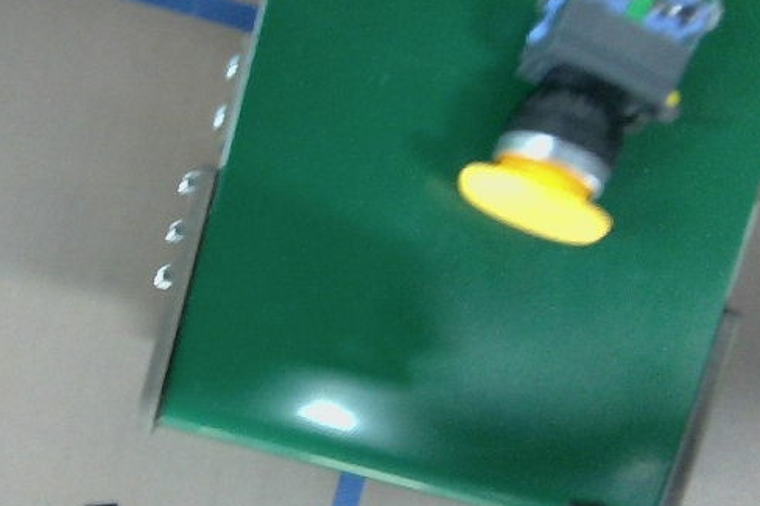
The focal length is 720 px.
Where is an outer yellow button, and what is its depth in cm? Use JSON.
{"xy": [536, 196], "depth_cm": 20.4}
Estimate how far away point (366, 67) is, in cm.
21.2
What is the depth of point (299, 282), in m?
0.22
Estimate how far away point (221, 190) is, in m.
0.21
